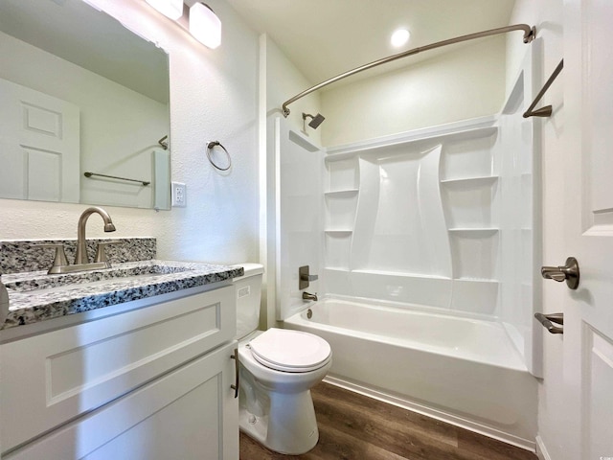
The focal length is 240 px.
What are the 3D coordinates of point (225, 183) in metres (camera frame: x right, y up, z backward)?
(-0.52, 0.30, -1.52)

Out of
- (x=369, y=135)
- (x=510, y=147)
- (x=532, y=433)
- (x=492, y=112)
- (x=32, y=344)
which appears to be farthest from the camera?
(x=369, y=135)

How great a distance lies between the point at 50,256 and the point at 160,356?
59cm

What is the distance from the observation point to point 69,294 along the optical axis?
0.49 m

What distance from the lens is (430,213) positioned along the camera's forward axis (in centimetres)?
208

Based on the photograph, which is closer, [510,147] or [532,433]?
[532,433]

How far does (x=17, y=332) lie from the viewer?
406 millimetres

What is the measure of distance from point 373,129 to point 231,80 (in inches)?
54.6

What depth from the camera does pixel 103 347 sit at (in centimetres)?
51

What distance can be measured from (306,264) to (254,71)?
1610mm

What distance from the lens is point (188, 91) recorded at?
1285 mm

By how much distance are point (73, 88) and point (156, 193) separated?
0.46 m

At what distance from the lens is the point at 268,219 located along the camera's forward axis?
5.77 ft

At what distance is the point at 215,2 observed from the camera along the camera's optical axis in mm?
1442

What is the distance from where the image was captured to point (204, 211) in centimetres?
140

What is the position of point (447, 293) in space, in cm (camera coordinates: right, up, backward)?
(119, -53, -200)

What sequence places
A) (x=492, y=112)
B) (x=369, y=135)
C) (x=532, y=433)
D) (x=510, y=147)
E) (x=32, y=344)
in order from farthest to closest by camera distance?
1. (x=369, y=135)
2. (x=492, y=112)
3. (x=510, y=147)
4. (x=532, y=433)
5. (x=32, y=344)

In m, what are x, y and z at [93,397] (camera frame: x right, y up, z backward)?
(-0.44, -0.35, -0.49)

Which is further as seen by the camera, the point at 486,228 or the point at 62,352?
the point at 486,228

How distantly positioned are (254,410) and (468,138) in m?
2.50

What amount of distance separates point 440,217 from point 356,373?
142cm

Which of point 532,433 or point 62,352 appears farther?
point 532,433

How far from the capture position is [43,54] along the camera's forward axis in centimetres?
83
